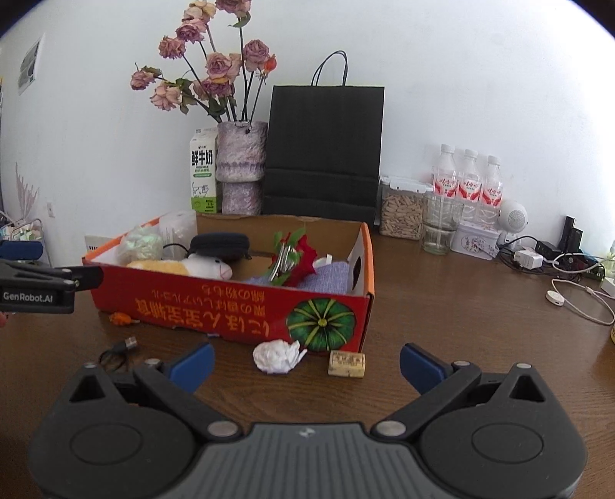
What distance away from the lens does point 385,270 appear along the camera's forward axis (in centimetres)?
45.2

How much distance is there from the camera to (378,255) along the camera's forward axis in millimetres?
513

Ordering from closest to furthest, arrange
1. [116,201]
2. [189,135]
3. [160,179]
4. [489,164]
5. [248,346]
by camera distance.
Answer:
[248,346], [489,164], [189,135], [160,179], [116,201]

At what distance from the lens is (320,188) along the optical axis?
0.606 m

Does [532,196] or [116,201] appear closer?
[532,196]

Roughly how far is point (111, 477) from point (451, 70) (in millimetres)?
812

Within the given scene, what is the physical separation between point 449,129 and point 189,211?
1.993ft

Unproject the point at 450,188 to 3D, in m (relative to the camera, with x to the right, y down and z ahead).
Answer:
(0.326, -0.204, 0.577)

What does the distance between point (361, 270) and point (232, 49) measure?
2.434 ft

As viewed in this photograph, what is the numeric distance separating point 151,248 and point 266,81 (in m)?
0.567

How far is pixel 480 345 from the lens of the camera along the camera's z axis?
0.280 meters

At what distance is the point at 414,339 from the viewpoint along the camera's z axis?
292 millimetres

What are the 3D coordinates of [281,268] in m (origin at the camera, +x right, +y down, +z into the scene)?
(-0.028, -0.009, 0.299)

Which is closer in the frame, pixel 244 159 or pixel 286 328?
pixel 286 328

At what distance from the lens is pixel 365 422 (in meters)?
0.197

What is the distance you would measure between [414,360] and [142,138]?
103.8cm

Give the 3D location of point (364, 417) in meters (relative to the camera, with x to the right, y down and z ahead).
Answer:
(0.044, 0.109, 0.201)

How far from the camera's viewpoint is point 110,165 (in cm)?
85.2

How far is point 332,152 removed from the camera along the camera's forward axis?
56.9cm

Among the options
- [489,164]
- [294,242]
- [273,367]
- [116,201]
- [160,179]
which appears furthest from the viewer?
[116,201]

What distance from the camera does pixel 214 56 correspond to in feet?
1.427

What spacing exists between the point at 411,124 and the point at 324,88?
0.227 m

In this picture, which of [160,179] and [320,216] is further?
[160,179]
